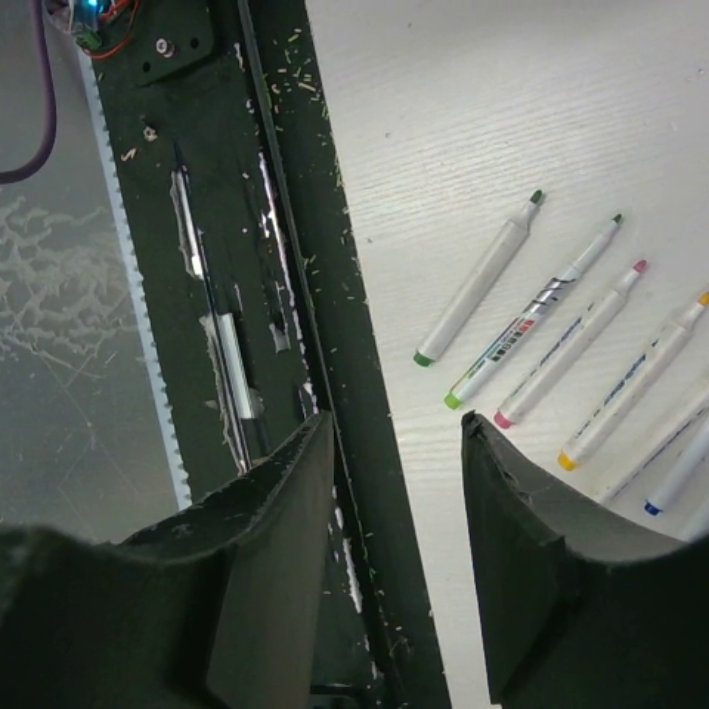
Whether the white marker at (668, 340) is to the gripper's right. (Y/N)
=> Y
